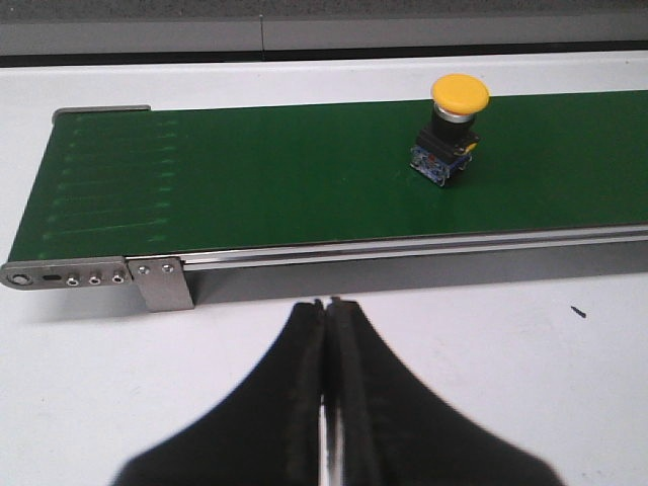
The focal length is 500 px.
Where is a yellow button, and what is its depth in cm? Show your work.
Pixel: (460, 93)
Endpoints: (431, 94), (488, 94)
Apparent span = 488 - 431 = 57 px
True span ≈ 3.6 cm
Depth = focal length · true span / apparent span = 500 · 3.6 / 57 = 31.6 cm
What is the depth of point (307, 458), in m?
0.062
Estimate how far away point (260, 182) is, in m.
0.374
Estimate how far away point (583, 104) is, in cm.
44.6
